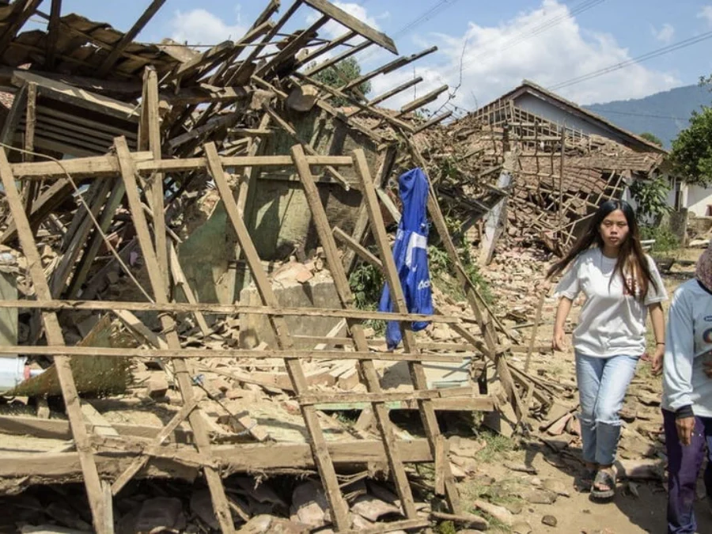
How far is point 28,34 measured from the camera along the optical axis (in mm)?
6096

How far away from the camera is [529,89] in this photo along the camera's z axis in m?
31.5

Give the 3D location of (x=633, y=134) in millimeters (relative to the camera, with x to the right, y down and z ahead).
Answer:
(11333, -5441, 29849)

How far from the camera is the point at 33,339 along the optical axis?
7.15m

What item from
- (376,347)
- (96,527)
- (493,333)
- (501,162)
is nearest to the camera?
(96,527)

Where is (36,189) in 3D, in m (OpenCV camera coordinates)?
(-3.29, -0.80, 7.26)

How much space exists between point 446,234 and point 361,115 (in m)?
6.93

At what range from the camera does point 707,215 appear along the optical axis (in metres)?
36.2

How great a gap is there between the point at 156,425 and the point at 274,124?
19.0 feet

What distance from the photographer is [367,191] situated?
15.4 feet

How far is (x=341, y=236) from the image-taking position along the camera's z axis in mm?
5984

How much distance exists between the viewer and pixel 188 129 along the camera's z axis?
30.0ft

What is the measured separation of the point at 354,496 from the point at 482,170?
39.8 feet

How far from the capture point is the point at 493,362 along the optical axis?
678 centimetres

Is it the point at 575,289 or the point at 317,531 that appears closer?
the point at 317,531

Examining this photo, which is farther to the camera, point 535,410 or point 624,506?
point 535,410

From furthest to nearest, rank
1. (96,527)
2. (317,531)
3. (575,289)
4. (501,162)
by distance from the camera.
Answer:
(501,162), (575,289), (317,531), (96,527)

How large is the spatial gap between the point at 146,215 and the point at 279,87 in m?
2.80

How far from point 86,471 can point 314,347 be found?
12.8ft

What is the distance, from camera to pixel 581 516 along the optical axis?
4932mm

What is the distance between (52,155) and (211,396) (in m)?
4.72

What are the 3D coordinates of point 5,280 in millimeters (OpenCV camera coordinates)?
(-3262, 125, 6532)

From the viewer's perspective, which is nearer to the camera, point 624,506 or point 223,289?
point 624,506
